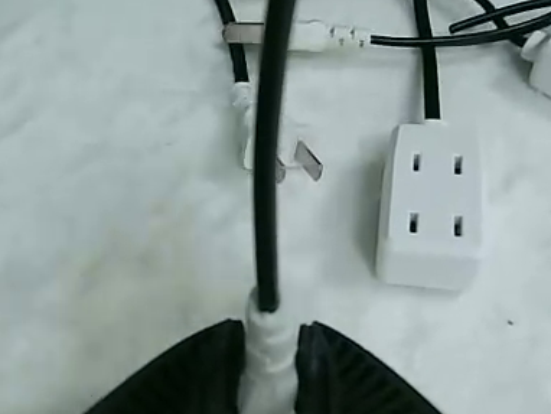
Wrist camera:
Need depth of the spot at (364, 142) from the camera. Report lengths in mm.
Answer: 226 millimeters.
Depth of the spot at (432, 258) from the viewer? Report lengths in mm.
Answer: 186 millimeters.
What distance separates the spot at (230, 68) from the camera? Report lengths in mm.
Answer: 256 millimeters.
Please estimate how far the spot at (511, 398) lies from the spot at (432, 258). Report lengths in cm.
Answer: 4 centimeters.
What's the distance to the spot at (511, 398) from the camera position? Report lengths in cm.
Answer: 17 centimeters.
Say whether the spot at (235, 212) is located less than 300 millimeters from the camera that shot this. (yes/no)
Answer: Yes.
